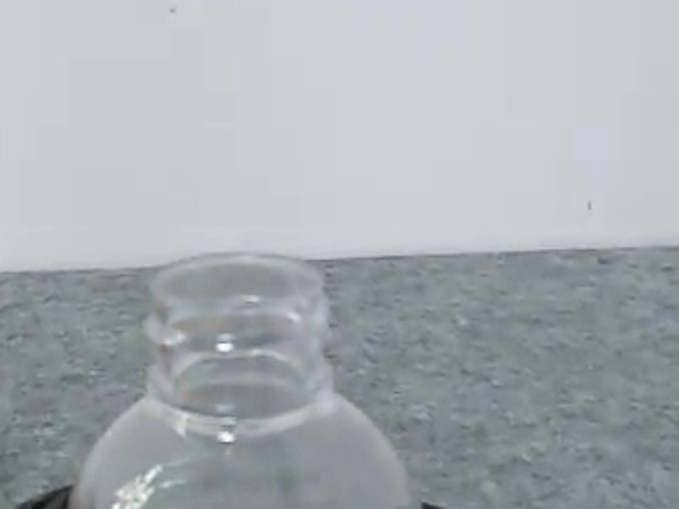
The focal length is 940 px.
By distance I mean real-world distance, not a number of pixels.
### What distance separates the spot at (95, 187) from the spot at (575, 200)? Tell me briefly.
Somewhere around 26.8 cm.

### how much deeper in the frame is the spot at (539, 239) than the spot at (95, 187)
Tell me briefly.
Estimated 7.4 cm.

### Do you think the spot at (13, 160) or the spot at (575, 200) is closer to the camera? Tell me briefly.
the spot at (13, 160)

